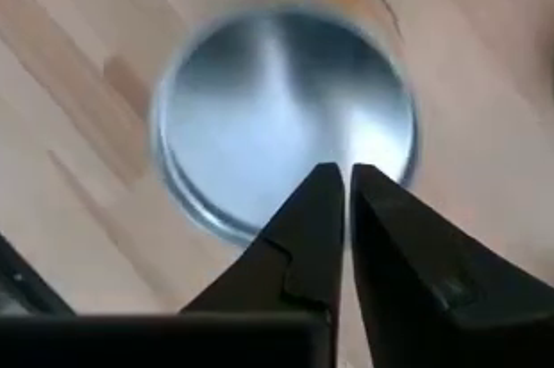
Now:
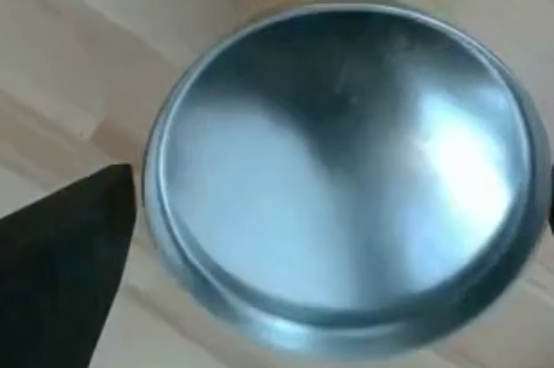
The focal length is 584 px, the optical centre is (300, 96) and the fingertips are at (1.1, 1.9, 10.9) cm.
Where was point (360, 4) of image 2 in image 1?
[336, 20]
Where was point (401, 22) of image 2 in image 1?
[358, 42]
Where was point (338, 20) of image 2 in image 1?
[319, 26]
